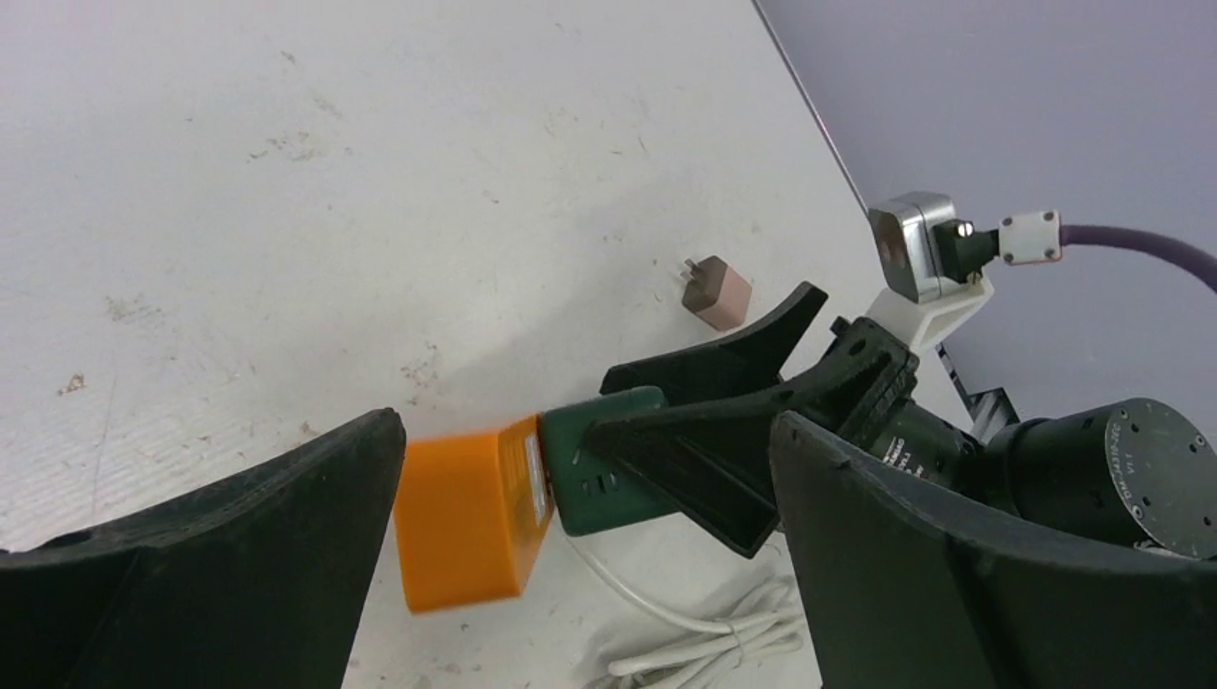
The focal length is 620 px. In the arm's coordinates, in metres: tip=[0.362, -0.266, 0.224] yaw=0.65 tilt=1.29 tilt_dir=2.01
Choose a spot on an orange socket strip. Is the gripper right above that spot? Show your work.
Orange socket strip: pixel (475, 505)
Spot straight below the gripper: (465, 460)
Error right in the image ≈ 0.005 m
Error up in the image ≈ -0.014 m
Image right, in the arm's axes = (cos(yaw), sin(yaw)) = (cos(0.65), sin(0.65)) = (0.796, 0.605)
Image up, in the arm's axes = (-sin(yaw), cos(yaw)) = (-0.605, 0.796)
Move = error right × image right + error up × image up = 0.005 × (0.796, 0.605) + (-0.014) × (-0.605, 0.796) = (0.012, -0.008) m
Goal = tip + move = (0.362, -0.266) + (0.012, -0.008) = (0.374, -0.274) m
Distance to move = √(0.012² + (-0.008)²) = 0.014 m
Lined up (within 0.02 m)? 0.014 < 0.02, so yes
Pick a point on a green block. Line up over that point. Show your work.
Green block: pixel (606, 501)
Spot straight below the gripper: (465, 460)
Error right in the image ≈ 0.079 m
Error up in the image ≈ -0.006 m
Image right, in the arm's axes = (cos(yaw), sin(yaw)) = (cos(0.65), sin(0.65)) = (0.796, 0.605)
Image up, in the arm's axes = (-sin(yaw), cos(yaw)) = (-0.605, 0.796)
Move = error right × image right + error up × image up = 0.079 × (0.796, 0.605) + (-0.006) × (-0.605, 0.796) = (0.067, 0.043) m
Goal = tip + move = (0.362, -0.266) + (0.067, 0.043) = (0.429, -0.223) m
Distance to move = √(0.067² + 0.043²) = 0.080 m
Lined up already (within 0.02 m)? 0.080 ≥ 0.02, so no
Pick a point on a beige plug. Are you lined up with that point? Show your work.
Beige plug: pixel (716, 290)
Spot straight below the gripper: (465, 460)
Error right in the image ≈ 0.230 m
Error up in the image ≈ 0.164 m
Image right, in the arm's axes = (cos(yaw), sin(yaw)) = (cos(0.65), sin(0.65)) = (0.796, 0.605)
Image up, in the arm's axes = (-sin(yaw), cos(yaw)) = (-0.605, 0.796)
Move = error right × image right + error up × image up = 0.230 × (0.796, 0.605) + 0.164 × (-0.605, 0.796) = (0.084, 0.270) m
Goal = tip + move = (0.362, -0.266) + (0.084, 0.270) = (0.446, 0.004) m
Distance to move = √(0.084² + 0.270²) = 0.283 m
Lined up (within 0.02 m)? 0.283 ≥ 0.02, so no
